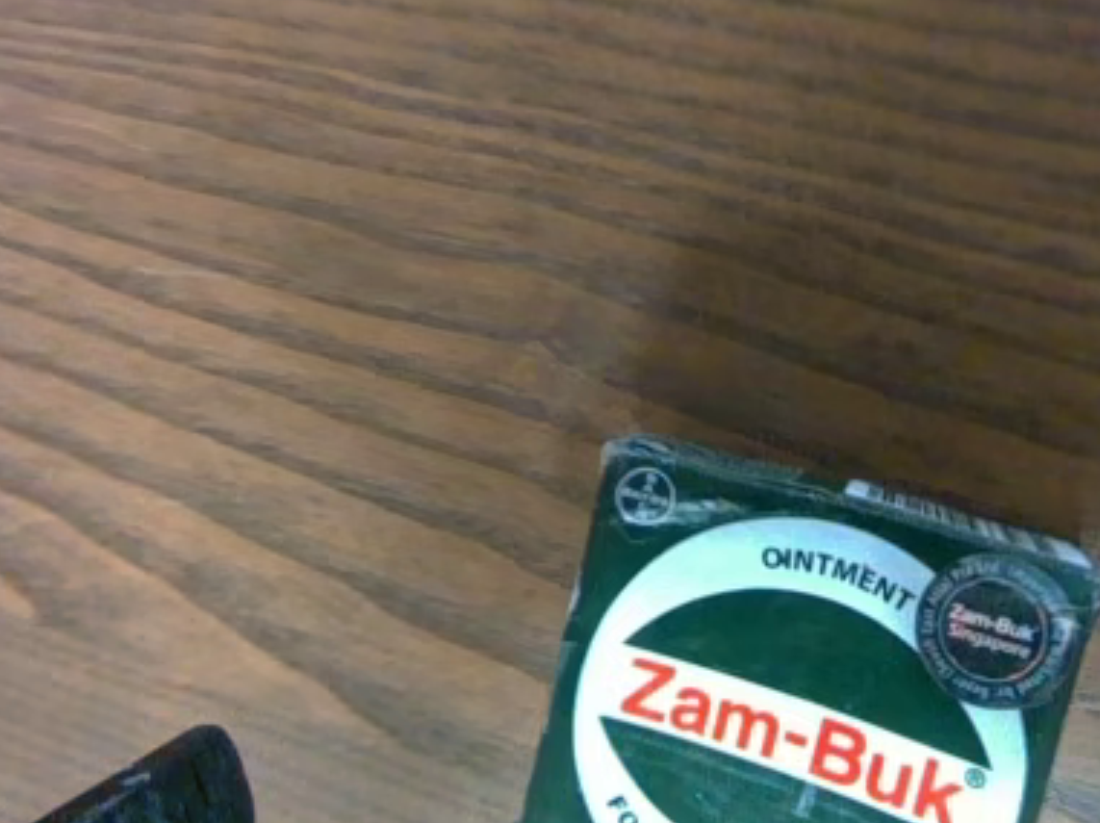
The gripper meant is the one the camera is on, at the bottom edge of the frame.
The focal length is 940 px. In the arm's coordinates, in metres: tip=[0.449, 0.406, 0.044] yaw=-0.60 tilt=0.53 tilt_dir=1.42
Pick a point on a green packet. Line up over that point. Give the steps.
Green packet: pixel (830, 630)
Where the gripper would land: (736, 726)
Error right in the picture: about 0.012 m
Error up in the picture: about 0.013 m
Picture right, in the arm's axes = (cos(yaw), sin(yaw)) = (cos(-0.60), sin(-0.60)) = (0.825, -0.565)
Picture up, in the arm's axes = (-sin(yaw), cos(yaw)) = (0.565, 0.825)
Move = error right * picture right + error up * picture up = 0.012 * (0.825, -0.565) + 0.013 * (0.565, 0.825) = (0.017, 0.004) m
Goal = tip + move = (0.449, 0.406) + (0.017, 0.004) = (0.466, 0.410) m
Distance to move = sqrt(0.017^2 + 0.004^2) = 0.017 m
Lined up already (within 0.02 m)? 0.017 < 0.02, so yes
